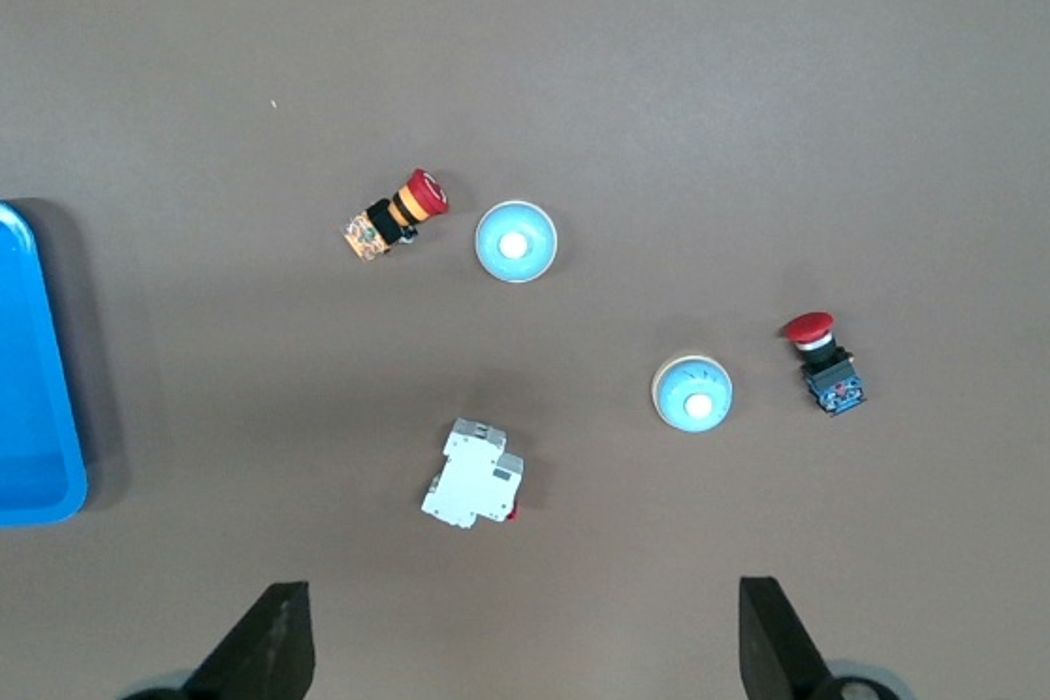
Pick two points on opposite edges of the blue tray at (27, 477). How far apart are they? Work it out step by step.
Actual size ≈ 24.5 cm
Edge pixels: (26, 224), (26, 524)
Size in the image = 524 − 224 = 300 px
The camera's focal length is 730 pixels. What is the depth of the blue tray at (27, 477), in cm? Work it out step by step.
Depth = focal length × actual size ÷ size in the image = 730 × 24.5 ÷ 300 = 59.6 cm
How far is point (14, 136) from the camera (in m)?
0.56
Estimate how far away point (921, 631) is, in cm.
64.9
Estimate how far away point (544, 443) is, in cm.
61.3
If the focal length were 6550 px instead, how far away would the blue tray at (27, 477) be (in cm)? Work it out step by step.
Depth = focal length × actual size ÷ size in the image = 6550 × 24.5 ÷ 300 = 534.9 cm
